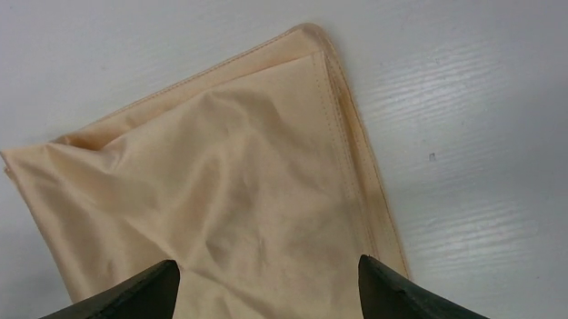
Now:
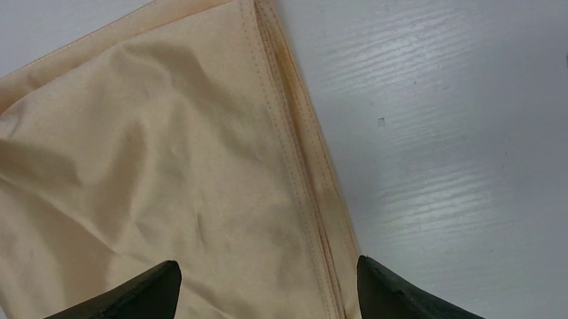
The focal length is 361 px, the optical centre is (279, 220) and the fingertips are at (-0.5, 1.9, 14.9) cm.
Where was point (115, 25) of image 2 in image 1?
[204, 75]
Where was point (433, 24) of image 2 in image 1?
[478, 73]
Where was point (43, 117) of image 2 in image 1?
[138, 152]
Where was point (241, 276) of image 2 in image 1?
[298, 295]
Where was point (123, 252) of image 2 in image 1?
[190, 268]
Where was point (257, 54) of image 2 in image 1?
[326, 99]
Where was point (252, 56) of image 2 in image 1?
[321, 101]
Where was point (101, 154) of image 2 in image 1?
[182, 184]
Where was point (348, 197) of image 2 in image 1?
[401, 225]
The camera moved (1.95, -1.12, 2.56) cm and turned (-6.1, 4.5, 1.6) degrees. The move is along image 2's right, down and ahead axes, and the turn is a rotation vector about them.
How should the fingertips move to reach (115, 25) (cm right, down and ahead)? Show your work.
In image 1: (204, 75)
Lens distortion: small
Without the rotation = (204, 75) rotated by (6.1, -4.5, -1.6) degrees = (164, 27)
Shift in x = 164 − 115 = 49 px
Pixels from centre = 164 − 279 = -115 px
Depth = (focal length × move right − pixels from centre × move ahead) ÷ shift = (361 × 1.95 − (-115) × 2.56) ÷ 49 = (703.95 − (-294.4)) ÷ 49 = 998.35 ÷ 49 = 20.4 cm
Right of the camera ≈ -9.4 cm
Down from the camera ≈ -11.2 cm
Offset = (right, down, depth) − fingertips = (-9.4, -11.2, 20.4) − (-0.5, 1.9, 14.9) = (-8.9, -13.1, 5.5) cm
Is that point where the fingertips would close? no
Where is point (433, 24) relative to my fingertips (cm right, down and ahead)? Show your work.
In image 1: (478, 73)
Lens distortion: small, but the parallax is too slight for a reliable depth
Depth by eye ≈ 17.8 cm
Right of the camera ≈ 7.7 cm
Down from the camera ≈ -9.9 cm
Offset = (right, down, depth) − fingertips = (7.7, -9.9, 17.8) − (-0.5, 1.9, 14.9) = (8.2, -11.8, 2.9) cm
Is that point where the fingertips would close? no
